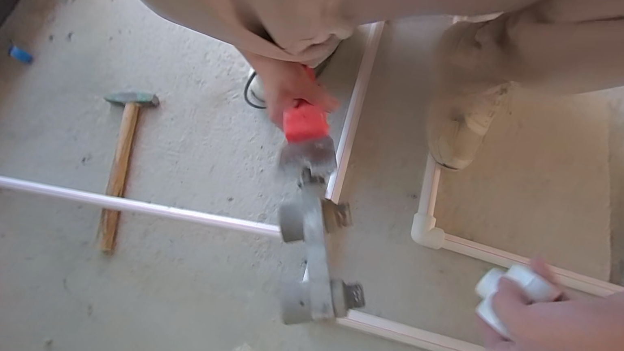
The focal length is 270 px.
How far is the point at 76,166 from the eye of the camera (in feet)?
1.757

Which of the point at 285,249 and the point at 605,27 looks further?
the point at 285,249

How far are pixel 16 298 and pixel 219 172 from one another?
38.7 cm

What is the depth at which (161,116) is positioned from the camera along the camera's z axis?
0.559 m

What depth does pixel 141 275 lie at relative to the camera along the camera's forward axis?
0.482m

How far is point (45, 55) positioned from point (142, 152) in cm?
33.8

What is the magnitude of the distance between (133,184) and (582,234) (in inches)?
32.29

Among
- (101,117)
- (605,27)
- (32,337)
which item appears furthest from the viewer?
(101,117)

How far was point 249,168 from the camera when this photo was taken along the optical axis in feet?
1.739

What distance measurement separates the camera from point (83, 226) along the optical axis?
1.668 feet

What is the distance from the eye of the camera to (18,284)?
0.466m

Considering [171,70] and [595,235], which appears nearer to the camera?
[595,235]

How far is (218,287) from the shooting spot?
472mm

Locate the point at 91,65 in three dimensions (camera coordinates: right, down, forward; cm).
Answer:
(-47.9, -23.9, 59.5)

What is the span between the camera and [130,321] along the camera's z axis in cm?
46.0

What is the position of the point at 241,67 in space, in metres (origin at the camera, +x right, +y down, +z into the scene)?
(-0.152, -0.234, 0.591)

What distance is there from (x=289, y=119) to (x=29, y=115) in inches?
24.05

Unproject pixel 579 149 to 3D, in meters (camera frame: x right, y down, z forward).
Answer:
(0.515, -0.050, 0.527)

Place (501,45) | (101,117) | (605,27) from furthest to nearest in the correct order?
(101,117)
(501,45)
(605,27)

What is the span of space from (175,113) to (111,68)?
0.188 metres

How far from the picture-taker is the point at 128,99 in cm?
55.4

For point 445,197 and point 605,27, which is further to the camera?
point 445,197

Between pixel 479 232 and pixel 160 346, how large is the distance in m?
0.577
